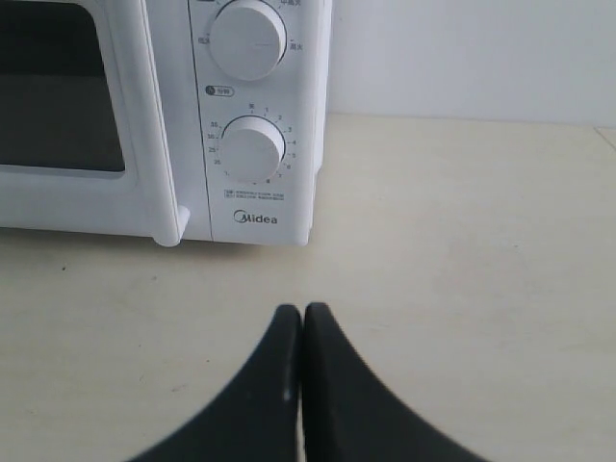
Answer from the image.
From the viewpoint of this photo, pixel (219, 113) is 327 millimeters away.
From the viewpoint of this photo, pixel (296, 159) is 344 millimeters away.
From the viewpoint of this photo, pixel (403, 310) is 365 millimeters away.
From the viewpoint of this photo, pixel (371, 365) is 322 millimeters away.
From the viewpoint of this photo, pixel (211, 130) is 336 millimeters away.
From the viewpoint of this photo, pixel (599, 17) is 577 millimeters away.
